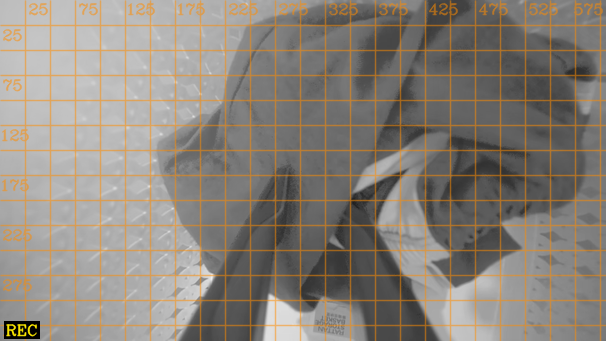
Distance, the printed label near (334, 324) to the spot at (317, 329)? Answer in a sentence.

That's roughly 1.2 cm.

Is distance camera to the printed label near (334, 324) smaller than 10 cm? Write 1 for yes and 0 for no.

0

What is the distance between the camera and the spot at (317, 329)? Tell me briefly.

Roughly 15.9 cm from the viewpoint.

